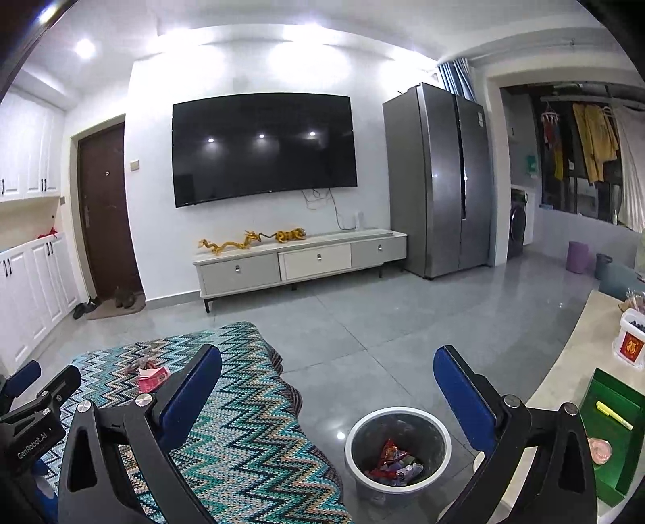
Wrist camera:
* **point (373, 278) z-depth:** 2.23m.
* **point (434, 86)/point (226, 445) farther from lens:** Point (434, 86).
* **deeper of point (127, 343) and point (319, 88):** Point (319, 88).
